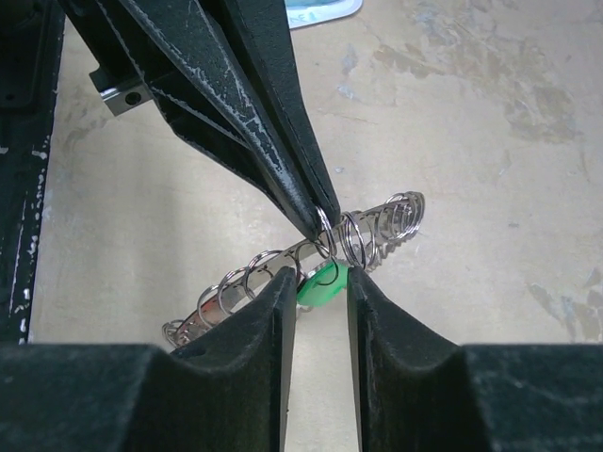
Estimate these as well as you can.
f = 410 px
Robot, how far are your fingertips from the green key near [319, 289] in centimeters? Reply in plain English.
About 1.1 centimeters from the green key near [319, 289].
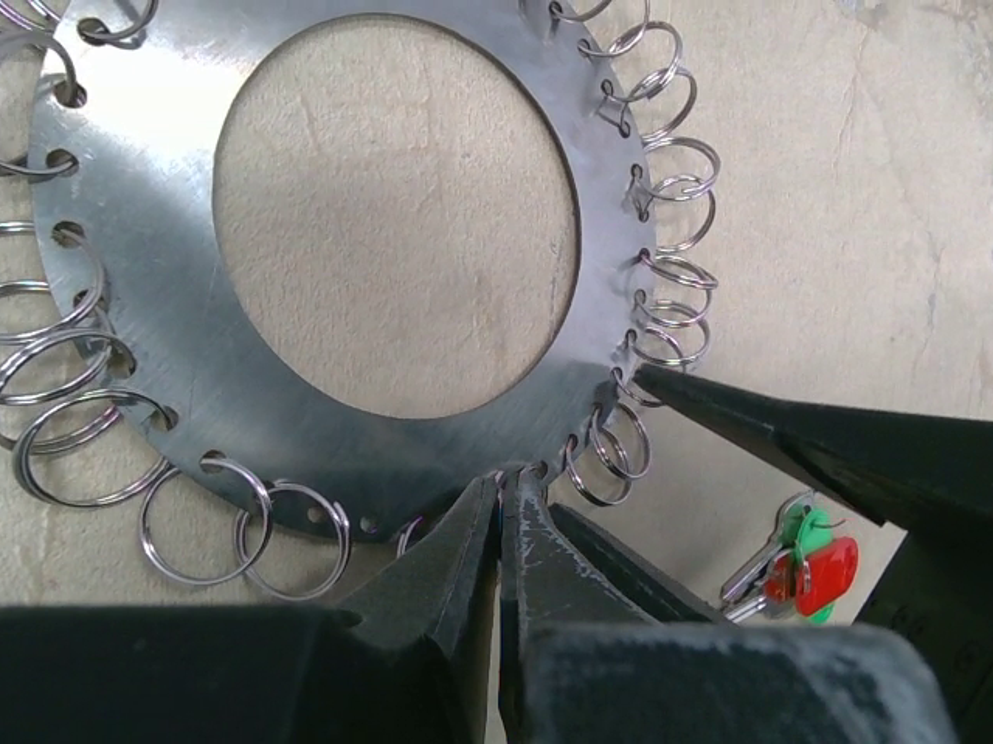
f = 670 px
Robot, how far are your fingertips from the red-headed key near [823, 577] in centimeters? Reply in plain English.
About 14.8 centimeters from the red-headed key near [823, 577].
